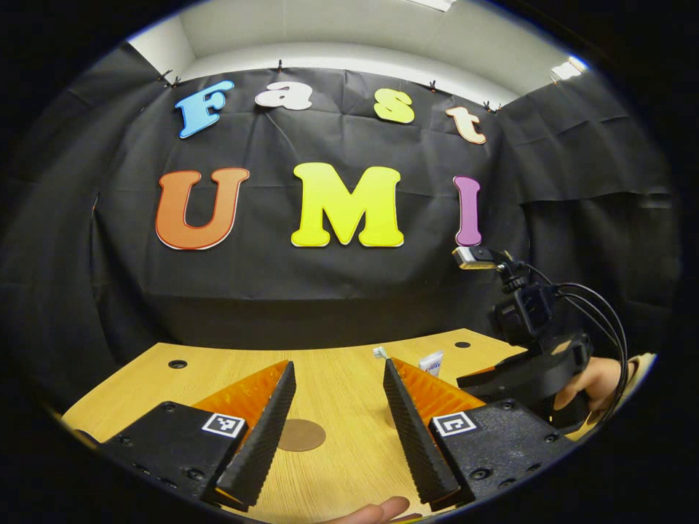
What distance is the point at x=185, y=403 from the camera at? 0.260 metres
Could you estimate how far the point at x=411, y=113 is from the camera? 0.783 metres
which is nearer, the point at x=309, y=382 or the point at x=424, y=228 the point at x=309, y=382
In the actual world, the point at x=309, y=382 is how far from the point at x=185, y=403? 0.266 metres
Tell me if the point at x=376, y=103 is beyond 1.5 metres from the camera. Answer yes or no. no
What's the camera's distance to the point at x=262, y=216? 0.594 metres
What's the depth to the point at x=212, y=337? 0.531 metres
Not the pixel distance, the real one: how far is the point at x=411, y=113 from the point at x=262, y=216? 0.787 metres
